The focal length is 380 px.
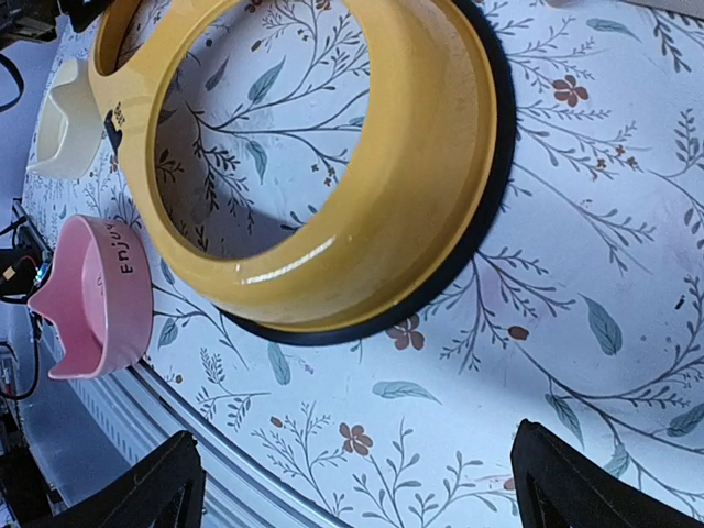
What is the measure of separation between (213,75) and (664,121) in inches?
9.70

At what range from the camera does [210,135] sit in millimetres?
211

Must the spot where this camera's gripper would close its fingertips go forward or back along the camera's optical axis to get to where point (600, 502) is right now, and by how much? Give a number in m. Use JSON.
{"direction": "back", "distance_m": 0.040}

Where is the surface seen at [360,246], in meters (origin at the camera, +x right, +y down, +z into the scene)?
(0.002, -0.005, 0.122)

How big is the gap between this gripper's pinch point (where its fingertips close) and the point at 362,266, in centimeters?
6.2

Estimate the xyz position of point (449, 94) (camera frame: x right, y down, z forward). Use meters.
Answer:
(0.033, -0.058, 0.119)

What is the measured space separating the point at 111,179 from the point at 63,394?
301mm

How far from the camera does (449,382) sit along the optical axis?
15.0 cm

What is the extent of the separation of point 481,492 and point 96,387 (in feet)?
1.163

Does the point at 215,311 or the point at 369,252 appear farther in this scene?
the point at 215,311

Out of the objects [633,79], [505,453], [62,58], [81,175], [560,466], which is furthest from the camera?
[62,58]

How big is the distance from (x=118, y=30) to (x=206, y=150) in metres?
0.200

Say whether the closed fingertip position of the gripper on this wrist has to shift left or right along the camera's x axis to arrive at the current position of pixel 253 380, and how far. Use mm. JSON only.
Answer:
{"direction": "left", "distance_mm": 58}

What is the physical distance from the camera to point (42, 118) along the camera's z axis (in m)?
0.290

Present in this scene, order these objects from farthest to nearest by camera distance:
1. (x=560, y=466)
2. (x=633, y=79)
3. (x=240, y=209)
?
(x=240, y=209), (x=633, y=79), (x=560, y=466)

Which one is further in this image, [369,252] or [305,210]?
[305,210]

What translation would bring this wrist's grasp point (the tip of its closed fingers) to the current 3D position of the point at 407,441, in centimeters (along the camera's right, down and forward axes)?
(2.3, 3.1, 6.6)

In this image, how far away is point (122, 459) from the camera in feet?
0.949

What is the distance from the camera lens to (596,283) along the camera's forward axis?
0.122 meters

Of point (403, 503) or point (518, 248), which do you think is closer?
point (518, 248)

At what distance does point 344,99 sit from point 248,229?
8.5 centimetres

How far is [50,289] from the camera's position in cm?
25.7

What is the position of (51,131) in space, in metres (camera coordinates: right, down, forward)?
(-0.333, -0.143, 0.301)

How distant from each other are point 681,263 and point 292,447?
20.8 centimetres

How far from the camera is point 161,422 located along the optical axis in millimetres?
249

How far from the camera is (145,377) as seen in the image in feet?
0.835

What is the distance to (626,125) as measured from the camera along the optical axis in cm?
11.3
